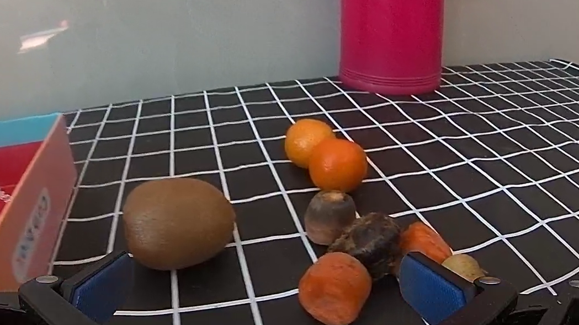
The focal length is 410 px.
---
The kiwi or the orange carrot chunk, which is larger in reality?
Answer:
the kiwi
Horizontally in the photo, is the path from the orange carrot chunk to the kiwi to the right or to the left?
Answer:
left
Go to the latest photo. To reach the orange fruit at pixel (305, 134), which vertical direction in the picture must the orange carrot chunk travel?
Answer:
up
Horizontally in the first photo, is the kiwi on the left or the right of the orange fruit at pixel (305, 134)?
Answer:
left
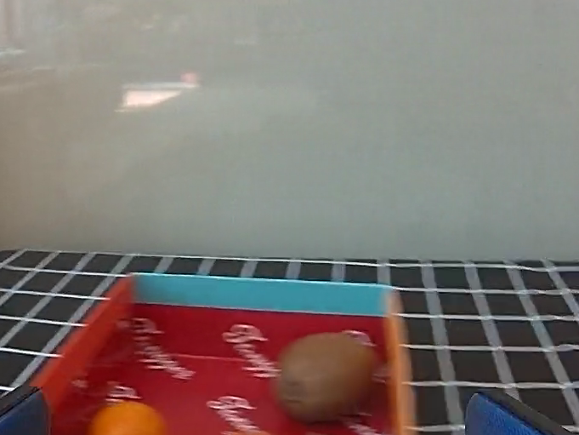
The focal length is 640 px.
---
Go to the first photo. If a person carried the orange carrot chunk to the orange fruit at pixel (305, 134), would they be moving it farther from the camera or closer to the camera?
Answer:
farther
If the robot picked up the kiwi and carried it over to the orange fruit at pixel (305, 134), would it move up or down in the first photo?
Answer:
up
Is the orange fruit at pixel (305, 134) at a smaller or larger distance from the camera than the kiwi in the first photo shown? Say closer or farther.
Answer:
farther
